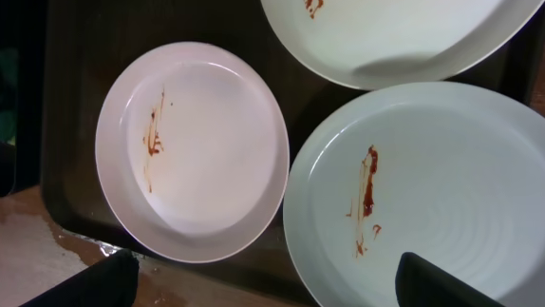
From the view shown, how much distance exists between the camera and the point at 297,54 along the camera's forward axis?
0.23m

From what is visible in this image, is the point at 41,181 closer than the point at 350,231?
No

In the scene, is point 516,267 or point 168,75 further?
point 168,75

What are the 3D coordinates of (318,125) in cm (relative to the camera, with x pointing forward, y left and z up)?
(22.7, -3.4, 2.0)

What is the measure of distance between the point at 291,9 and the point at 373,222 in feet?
0.57

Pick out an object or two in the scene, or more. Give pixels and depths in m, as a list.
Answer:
- back plate [401,31]: 0.223 m

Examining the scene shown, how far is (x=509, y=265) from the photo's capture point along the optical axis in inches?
8.21

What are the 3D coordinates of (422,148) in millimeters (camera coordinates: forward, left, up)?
(222, -107, 3)

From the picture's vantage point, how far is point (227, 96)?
266 millimetres

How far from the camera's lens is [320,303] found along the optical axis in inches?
9.24

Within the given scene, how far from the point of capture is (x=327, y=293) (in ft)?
0.79

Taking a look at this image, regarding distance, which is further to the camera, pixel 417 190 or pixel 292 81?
pixel 292 81

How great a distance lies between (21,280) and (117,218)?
0.20 metres

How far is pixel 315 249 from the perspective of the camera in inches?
9.74

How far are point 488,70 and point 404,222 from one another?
0.12 meters

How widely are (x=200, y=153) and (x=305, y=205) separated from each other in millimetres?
104

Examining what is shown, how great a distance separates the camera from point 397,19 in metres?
0.22

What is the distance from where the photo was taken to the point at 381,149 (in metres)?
0.23
